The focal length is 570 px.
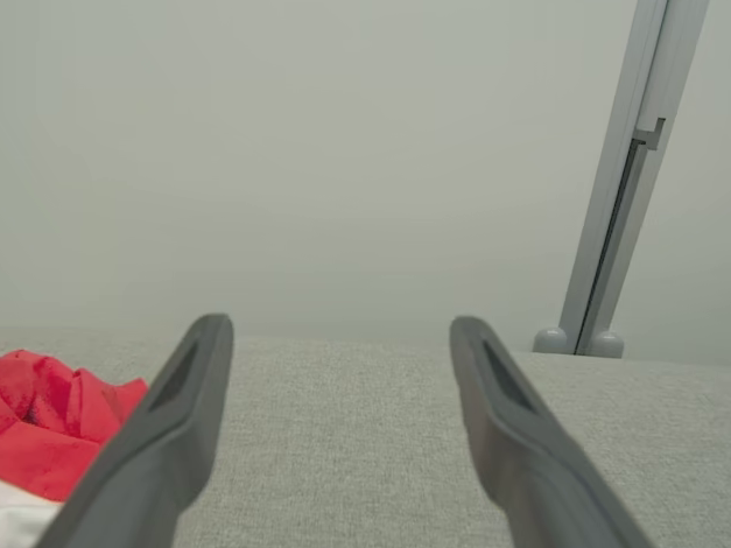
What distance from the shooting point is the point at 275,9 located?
23.49 inches

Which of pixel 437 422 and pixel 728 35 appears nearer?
pixel 437 422

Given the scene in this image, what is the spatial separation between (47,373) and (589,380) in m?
0.333

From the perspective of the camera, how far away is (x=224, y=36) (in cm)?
60.8

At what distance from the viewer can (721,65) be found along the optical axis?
60.1cm

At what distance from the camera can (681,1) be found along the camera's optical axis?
582mm

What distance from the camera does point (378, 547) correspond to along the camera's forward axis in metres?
0.244

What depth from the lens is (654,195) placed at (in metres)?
0.659

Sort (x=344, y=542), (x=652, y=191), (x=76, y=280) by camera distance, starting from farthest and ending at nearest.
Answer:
1. (x=76, y=280)
2. (x=652, y=191)
3. (x=344, y=542)

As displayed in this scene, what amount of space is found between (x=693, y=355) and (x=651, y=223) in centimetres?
19.9

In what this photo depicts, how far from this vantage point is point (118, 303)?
29.13 inches

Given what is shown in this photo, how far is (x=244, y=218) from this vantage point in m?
0.688

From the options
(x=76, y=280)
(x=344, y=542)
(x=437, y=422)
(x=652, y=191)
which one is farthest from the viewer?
(x=76, y=280)

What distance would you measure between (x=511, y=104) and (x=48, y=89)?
512 millimetres

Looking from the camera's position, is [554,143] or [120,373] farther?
[554,143]

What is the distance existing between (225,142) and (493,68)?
304 mm

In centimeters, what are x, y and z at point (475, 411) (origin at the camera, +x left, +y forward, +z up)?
(-1.7, 8.7, -2.1)

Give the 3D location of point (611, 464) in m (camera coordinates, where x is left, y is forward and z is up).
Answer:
(-0.131, 0.303, -0.103)

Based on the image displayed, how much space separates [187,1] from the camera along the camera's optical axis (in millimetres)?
596

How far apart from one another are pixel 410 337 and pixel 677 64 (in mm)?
428

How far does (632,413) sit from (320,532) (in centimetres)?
21.6

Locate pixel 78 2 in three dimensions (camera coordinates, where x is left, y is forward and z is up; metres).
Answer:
(0.301, 0.600, 0.285)

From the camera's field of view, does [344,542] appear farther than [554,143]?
No
